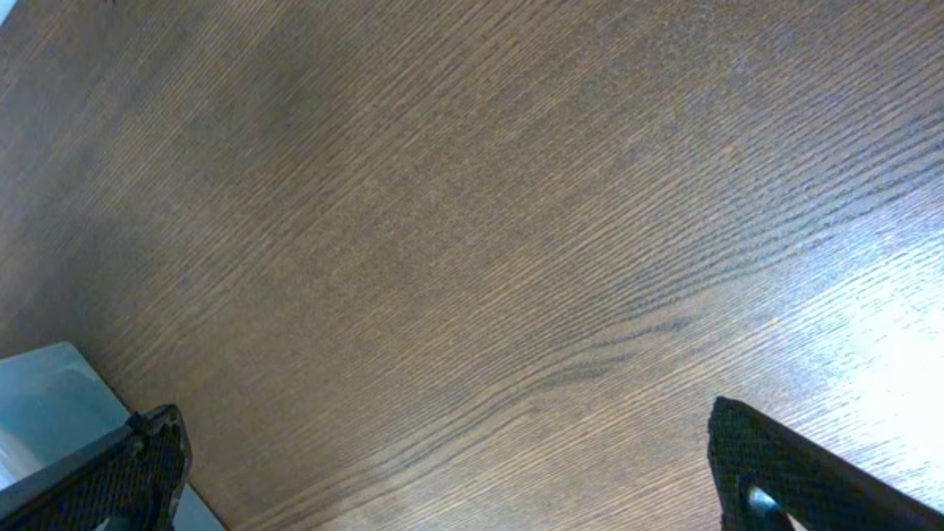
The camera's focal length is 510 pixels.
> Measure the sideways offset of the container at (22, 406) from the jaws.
That's 26.7 centimeters to the left.
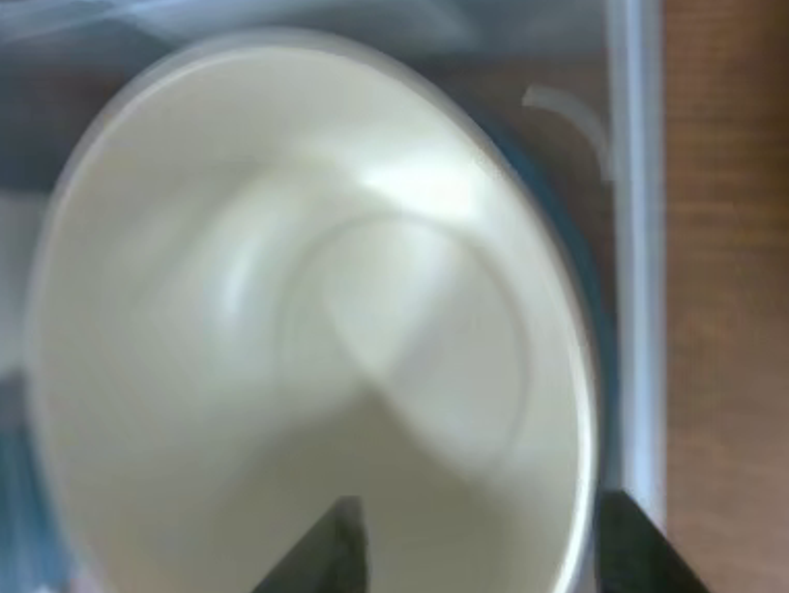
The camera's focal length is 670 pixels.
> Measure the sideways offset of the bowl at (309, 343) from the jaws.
That's 5.2 centimeters to the left.
